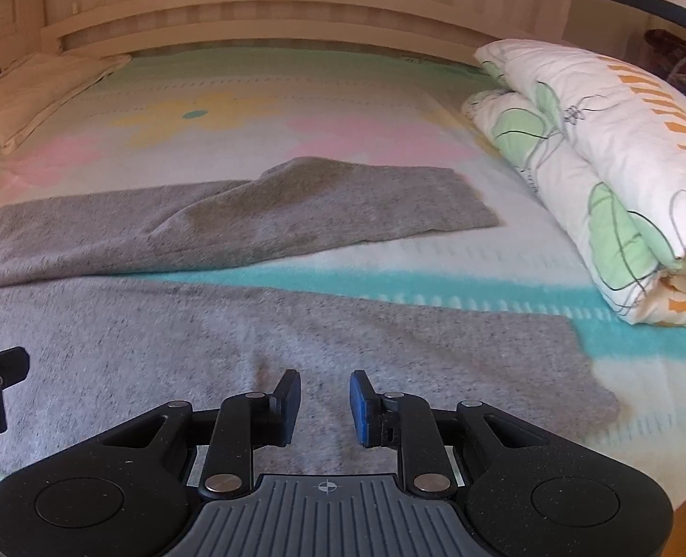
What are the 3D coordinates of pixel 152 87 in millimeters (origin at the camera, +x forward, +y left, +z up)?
(713, 458, 478)

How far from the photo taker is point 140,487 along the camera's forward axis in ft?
0.163

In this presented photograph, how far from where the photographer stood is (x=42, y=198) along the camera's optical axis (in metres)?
0.384

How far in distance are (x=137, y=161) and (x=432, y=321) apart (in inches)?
18.07

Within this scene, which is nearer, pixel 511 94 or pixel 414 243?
pixel 414 243

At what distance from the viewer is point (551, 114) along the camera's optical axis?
397 millimetres

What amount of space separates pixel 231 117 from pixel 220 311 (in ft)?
1.444

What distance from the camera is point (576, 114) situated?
0.352m

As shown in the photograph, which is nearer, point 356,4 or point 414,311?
point 414,311

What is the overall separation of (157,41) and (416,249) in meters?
1.181

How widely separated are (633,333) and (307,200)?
1.267 feet

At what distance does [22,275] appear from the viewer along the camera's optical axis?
24.4 centimetres

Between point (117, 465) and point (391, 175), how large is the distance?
429mm

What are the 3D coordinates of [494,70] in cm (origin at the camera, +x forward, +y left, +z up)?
(52.4, -26.6, 36.9)

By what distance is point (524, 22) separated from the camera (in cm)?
84.3

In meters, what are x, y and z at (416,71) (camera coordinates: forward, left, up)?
(0.913, -0.214, 0.599)

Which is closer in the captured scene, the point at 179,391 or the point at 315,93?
the point at 179,391

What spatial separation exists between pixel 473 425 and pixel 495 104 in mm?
593

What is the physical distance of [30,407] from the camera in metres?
0.177

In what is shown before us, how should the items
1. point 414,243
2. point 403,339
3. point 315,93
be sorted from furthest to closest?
point 315,93 → point 414,243 → point 403,339

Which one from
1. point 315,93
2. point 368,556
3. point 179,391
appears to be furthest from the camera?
point 315,93

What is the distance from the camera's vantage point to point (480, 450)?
0.068 meters

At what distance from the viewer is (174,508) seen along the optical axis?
0.047 m
